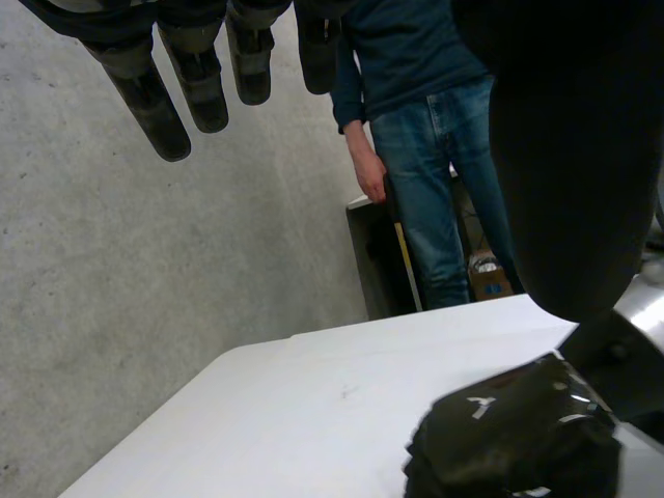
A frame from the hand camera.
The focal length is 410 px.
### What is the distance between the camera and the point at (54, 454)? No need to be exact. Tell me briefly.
I'd say 22 inches.

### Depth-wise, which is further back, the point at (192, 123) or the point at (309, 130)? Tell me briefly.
The point at (309, 130), I'd say.

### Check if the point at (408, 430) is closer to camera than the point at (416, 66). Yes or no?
yes

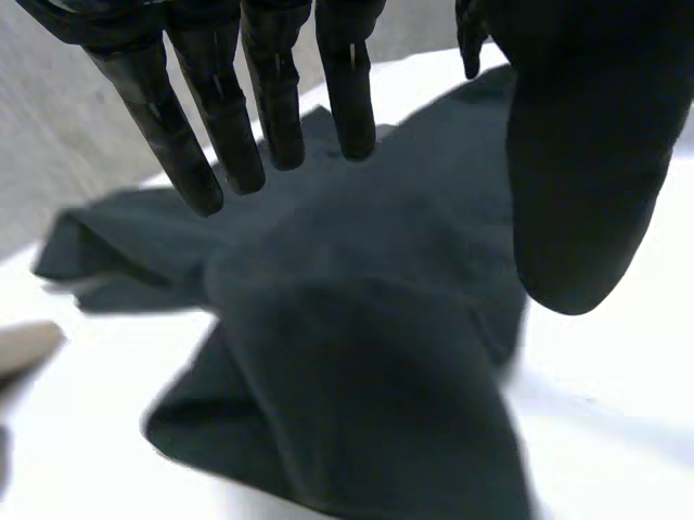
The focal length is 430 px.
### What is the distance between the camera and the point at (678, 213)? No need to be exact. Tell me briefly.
I'd say 11 inches.

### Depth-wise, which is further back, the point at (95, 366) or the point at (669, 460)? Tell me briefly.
The point at (95, 366), I'd say.

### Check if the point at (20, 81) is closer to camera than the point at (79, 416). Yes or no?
no

